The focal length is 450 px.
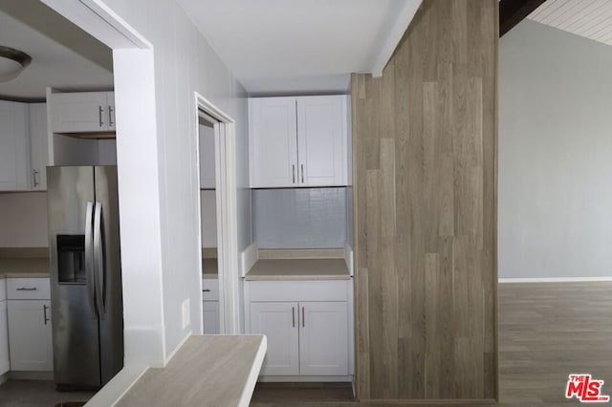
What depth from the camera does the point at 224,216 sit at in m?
3.32

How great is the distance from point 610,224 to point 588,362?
4061 mm

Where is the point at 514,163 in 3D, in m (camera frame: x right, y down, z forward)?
(3.31, -0.63, 7.06)

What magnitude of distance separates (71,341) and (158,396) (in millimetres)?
2397

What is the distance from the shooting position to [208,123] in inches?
163

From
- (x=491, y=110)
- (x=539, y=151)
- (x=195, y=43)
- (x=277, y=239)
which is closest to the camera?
(x=195, y=43)

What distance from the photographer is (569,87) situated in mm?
7023

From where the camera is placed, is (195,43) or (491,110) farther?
(491,110)

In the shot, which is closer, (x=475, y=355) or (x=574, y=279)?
(x=475, y=355)

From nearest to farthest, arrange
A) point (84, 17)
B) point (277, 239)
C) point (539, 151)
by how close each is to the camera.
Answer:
1. point (84, 17)
2. point (277, 239)
3. point (539, 151)

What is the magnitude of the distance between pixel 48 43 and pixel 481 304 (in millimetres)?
3259

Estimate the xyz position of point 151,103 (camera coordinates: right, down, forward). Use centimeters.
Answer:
(-57, -37, 164)

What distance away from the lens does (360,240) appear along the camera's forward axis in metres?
3.24

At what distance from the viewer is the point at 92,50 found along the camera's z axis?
8.92 feet

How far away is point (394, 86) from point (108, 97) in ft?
7.50

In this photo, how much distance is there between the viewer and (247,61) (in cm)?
302

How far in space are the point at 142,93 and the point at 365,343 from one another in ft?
7.89

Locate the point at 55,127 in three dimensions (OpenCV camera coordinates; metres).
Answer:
(-2.03, -0.62, 3.62)

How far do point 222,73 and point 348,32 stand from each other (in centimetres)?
92

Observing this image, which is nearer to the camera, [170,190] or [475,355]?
[170,190]

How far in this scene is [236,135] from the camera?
11.0 ft

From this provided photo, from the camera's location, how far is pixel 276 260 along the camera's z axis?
436 cm

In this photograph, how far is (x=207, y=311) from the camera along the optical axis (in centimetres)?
356
